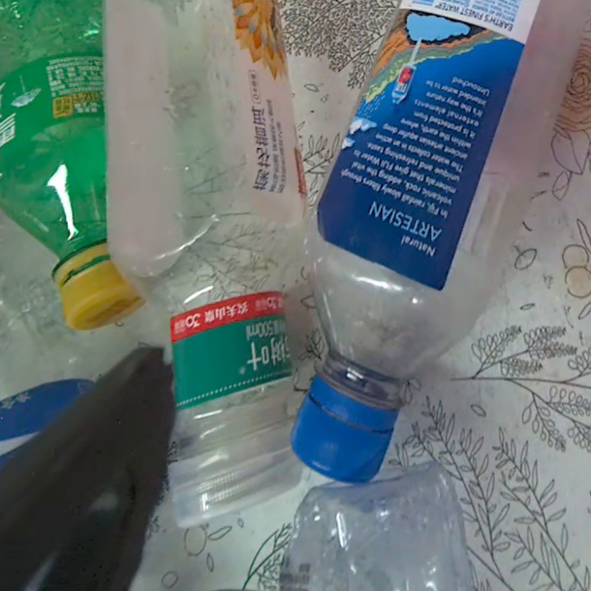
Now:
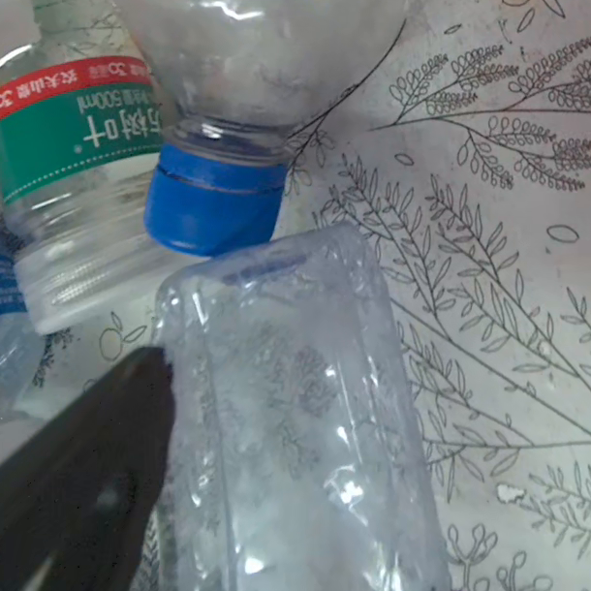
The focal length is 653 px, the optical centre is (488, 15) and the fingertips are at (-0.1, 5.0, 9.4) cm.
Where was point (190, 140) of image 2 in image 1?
[336, 379]
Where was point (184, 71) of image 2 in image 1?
[357, 332]
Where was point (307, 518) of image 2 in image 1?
out of view
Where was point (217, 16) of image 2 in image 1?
[394, 300]
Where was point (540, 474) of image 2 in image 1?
out of view
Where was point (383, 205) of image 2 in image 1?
[456, 448]
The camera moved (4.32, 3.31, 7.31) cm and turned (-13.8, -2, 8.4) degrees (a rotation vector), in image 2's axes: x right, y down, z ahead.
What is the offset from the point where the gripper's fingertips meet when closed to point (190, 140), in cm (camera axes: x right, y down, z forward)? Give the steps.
Match in image 1: (336, 379)
Lens distortion: small
Without the rotation = (336, 379) rotated by (13.8, 2, -8.4) degrees = (412, 207)
Shift in x = 412 - 190 = 222 px
Pixels from centre = 412 - 488 = -76 px
Depth = (focal length · move right - pixels from centre · move ahead) / shift = (653 · 4.32 - (-76) · 7.31) / 222 = (2820.96 - (-555.56)) / 222 = 3376.52 / 222 = 15.2 cm
Right of the camera ≈ -7.0 cm
Down from the camera ≈ 2.7 cm
From the fingertips = (right, down, depth) - fingertips = (-7.0, 2.7, 15.2) - (-0.1, 5.0, 9.4) = (-6.9, -2.3, 5.8) cm
Between the fingers? no
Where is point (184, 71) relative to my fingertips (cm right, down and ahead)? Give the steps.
Match in image 1: (357, 332)
Lens distortion: small
Without the rotation = (357, 332) rotated by (13.8, 2, -8.4) degrees = (423, 167)
Shift in x = 423 - 184 = 239 px
Pixels from centre = 423 - 488 = -65 px
Depth = (focal length · move right - pixels from centre · move ahead) / shift = (653 · 4.32 - (-65) · 7.31) / 239 = (2820.96 - (-475.15)) / 239 = 3296.11 / 239 = 13.8 cm
Right of the camera = (x - centre x) · depth / focal length = (184 - 488) · 13.8 / 653 = -6.4 cm
Down from the camera = (y - centre y) · depth / focal length = (71 - 15) · 13.8 / 653 = 1.2 cm
From the fingertips = (right, down, depth) - fingertips = (-6.4, 1.2, 13.8) - (-0.1, 5.0, 9.4) = (-6.3, -3.8, 4.4) cm
Between the fingers? no
